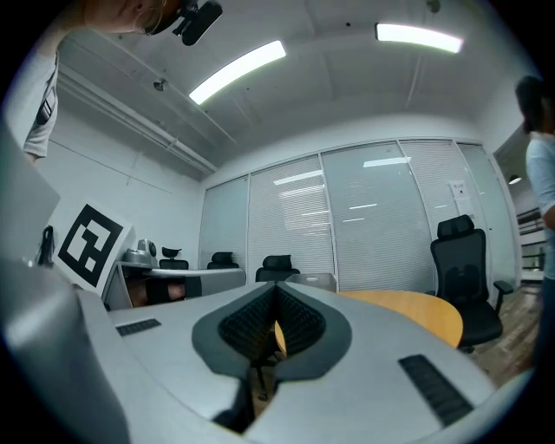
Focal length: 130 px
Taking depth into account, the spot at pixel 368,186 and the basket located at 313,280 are 1.18 meters apart.
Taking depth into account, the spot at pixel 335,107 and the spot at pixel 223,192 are 2.37 meters apart.
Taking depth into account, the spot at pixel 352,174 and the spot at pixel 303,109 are 1.56 meters apart.
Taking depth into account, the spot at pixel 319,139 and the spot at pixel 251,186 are 1.20 meters apart.
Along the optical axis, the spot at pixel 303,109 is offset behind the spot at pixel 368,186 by 0.63 meters.
